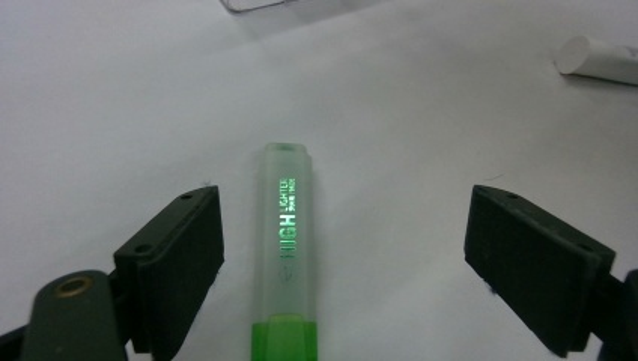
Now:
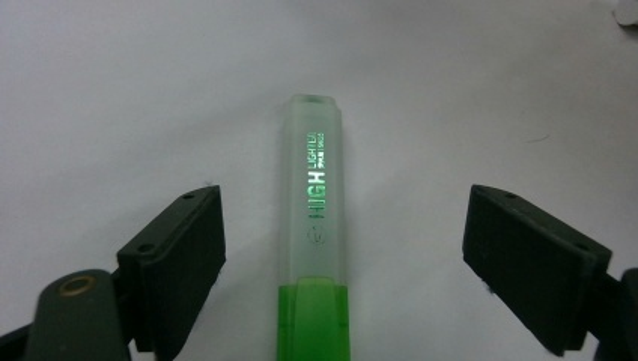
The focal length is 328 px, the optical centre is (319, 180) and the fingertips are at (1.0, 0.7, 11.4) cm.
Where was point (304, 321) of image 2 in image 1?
[275, 357]
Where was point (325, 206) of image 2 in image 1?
[295, 247]
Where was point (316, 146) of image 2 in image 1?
[288, 191]
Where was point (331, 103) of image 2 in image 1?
[302, 150]
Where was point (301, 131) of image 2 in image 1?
[274, 177]
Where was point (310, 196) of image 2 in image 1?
[282, 237]
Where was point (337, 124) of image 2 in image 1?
[308, 169]
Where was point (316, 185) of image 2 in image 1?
[287, 227]
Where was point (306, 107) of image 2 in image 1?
[279, 155]
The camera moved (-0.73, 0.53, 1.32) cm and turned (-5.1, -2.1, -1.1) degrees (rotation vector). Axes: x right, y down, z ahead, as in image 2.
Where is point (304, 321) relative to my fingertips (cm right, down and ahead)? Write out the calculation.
Match in image 1: (275, 357)
Lens distortion: small
Without the rotation = (275, 357) rotated by (5.1, 2.1, 1.1) degrees = (286, 320)
Shift in x = 286 − 304 = -18 px
Pixels from centre = 286 − 319 = -33 px
Depth = (focal length × move right − pixels from centre × move ahead) ÷ shift = (328 × (-0.73) − (-33) × 1.32) ÷ (-18) = (-239.44 − (-43.56)) ÷ (-18) = -195.88 ÷ (-18) = 10.9 cm
Right of the camera = (x − centre x) × depth ÷ focal length = (304 − 319) × 10.9 ÷ 328 = -0.5 cm
Down from the camera = (y − centre y) × depth ÷ focal length = (321 − 180) × 10.9 ÷ 328 = 4.7 cm
Offset = (right, down, depth) − fingertips = (-0.5, 4.7, 10.9) − (1.0, 0.7, 11.4) = (-1.5, 4.0, -0.5) cm
Between the fingers? no
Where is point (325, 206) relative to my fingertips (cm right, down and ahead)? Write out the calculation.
Match in image 1: (295, 247)
Lens distortion: small
Without the rotation = (295, 247) rotated by (5.1, 2.1, 1.1) degrees = (306, 217)
Shift in x = 306 − 325 = -19 px
Pixels from centre = 306 − 319 = -13 px
Depth = (focal length × move right − pixels from centre × move ahead) ÷ shift = (328 × (-0.73) − (-13) × 1.32) ÷ (-19) = (-239.44 − (-17.16)) ÷ (-19) = -222.28 ÷ (-19) = 11.7 cm
Right of the camera = (x − centre x) × depth ÷ focal length = (325 − 319) × 11.7 ÷ 328 = 0.2 cm
Down from the camera = (y − centre y) × depth ÷ focal length = (206 − 180) × 11.7 ÷ 328 = 0.9 cm
Offset = (right, down, depth) − fingertips = (0.2, 0.9, 11.7) − (1.0, 0.7, 11.4) = (-0.8, 0.2, 0.3) cm
Between the fingers? yes
